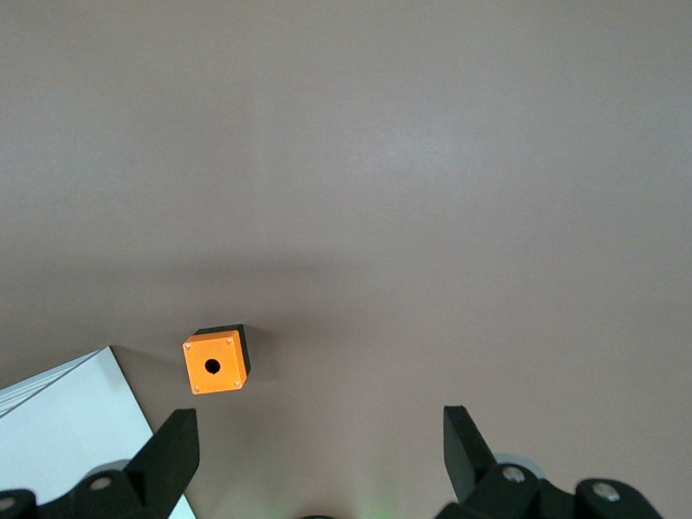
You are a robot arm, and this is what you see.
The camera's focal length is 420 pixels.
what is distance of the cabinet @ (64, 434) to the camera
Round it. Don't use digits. Nineteen inches
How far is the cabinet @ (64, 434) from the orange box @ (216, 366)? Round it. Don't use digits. Eight inches
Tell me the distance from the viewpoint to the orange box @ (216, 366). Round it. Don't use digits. Twenty-four inches
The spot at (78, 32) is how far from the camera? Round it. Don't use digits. Twenty-two inches
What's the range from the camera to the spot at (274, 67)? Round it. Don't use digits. Twenty-three inches
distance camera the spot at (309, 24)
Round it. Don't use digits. Twenty-two inches
